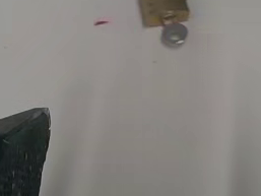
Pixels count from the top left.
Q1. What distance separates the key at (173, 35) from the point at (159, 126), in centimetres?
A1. ~5.1 centimeters.

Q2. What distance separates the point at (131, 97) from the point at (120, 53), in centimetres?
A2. ~2.6 centimeters.

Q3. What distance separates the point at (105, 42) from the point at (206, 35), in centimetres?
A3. ~5.1 centimeters.

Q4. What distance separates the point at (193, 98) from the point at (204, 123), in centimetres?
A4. ~1.3 centimeters.

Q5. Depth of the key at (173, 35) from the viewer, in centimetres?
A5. ~20.1 centimeters.

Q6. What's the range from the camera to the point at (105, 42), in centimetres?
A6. ~20.3 centimeters.

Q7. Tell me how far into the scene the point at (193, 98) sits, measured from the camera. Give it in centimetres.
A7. ~18.2 centimeters.

